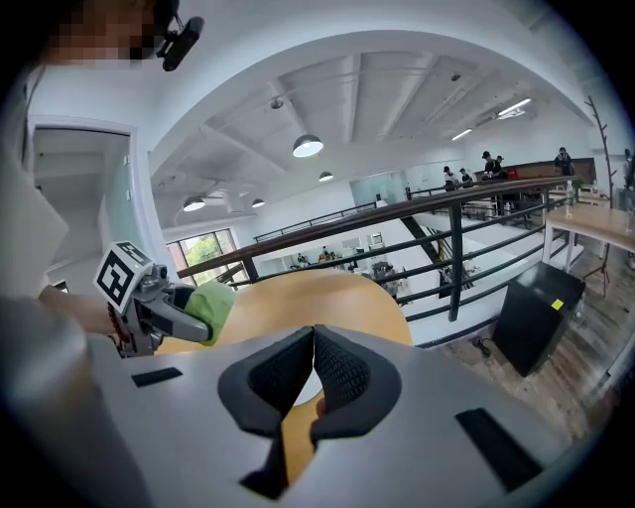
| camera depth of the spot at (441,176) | 5.65 m |
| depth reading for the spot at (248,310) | 0.62 m |
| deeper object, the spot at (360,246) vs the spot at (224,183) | the spot at (360,246) |
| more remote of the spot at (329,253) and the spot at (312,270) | the spot at (329,253) |
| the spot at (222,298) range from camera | 0.18 m |
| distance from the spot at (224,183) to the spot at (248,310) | 5.68 m |
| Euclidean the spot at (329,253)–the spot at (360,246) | 1.48 m |
